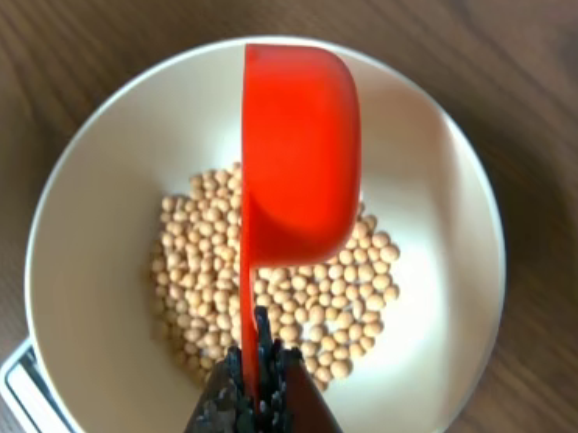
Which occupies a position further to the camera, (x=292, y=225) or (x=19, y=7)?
(x=19, y=7)

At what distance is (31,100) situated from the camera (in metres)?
0.322

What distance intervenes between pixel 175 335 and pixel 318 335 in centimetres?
6.5

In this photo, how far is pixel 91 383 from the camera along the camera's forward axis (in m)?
0.182

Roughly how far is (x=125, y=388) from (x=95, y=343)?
0.021 m

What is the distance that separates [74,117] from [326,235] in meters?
0.258

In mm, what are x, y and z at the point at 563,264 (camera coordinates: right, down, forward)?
(134, 23, 261)

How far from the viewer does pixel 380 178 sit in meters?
0.221

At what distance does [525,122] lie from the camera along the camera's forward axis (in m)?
0.283

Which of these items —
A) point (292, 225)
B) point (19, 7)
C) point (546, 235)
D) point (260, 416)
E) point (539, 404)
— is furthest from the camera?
point (19, 7)

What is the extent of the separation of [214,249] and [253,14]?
16.9 cm

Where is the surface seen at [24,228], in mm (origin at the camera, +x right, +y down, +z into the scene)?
(-163, 7, 297)

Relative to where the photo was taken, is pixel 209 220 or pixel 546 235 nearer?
pixel 209 220

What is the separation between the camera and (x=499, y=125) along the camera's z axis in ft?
0.932

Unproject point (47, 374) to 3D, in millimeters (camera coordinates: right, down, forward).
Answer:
(-84, 55, 168)

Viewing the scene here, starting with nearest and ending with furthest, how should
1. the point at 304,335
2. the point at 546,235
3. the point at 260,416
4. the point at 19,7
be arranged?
1. the point at 260,416
2. the point at 304,335
3. the point at 546,235
4. the point at 19,7

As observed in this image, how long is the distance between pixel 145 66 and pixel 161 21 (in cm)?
3.5

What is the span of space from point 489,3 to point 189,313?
0.809ft

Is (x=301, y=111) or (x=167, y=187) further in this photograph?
(x=167, y=187)

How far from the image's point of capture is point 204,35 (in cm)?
32.1

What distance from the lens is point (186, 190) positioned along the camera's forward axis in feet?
0.797

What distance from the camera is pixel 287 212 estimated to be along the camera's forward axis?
0.109 m

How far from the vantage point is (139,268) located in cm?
23.1
